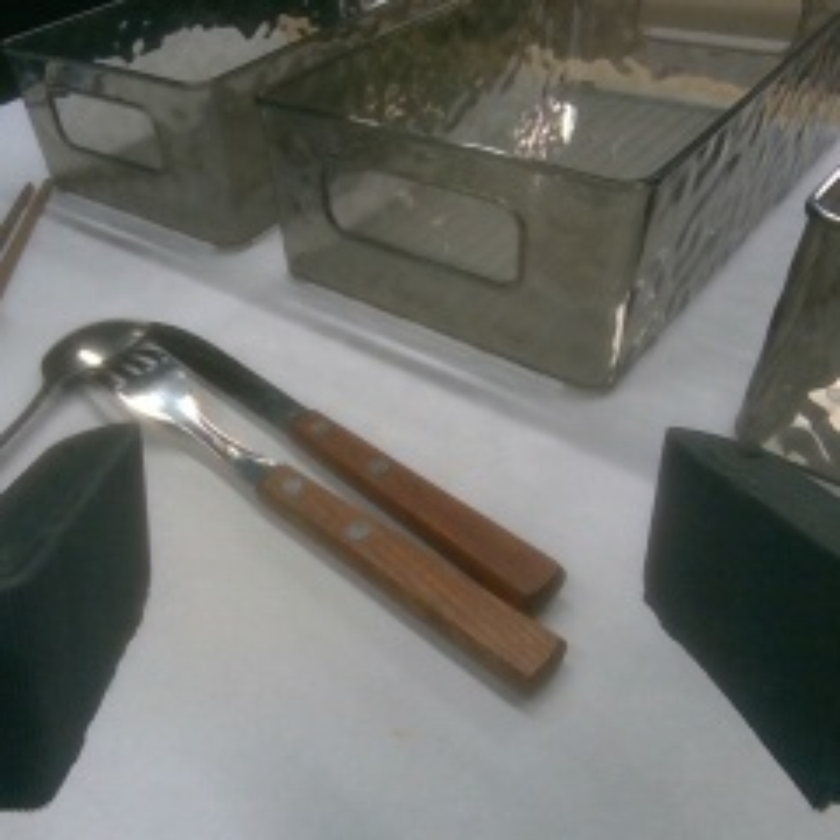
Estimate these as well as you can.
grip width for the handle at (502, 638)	1.5 centimetres
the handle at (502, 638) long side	9.7 centimetres
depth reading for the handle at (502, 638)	18.2 centimetres
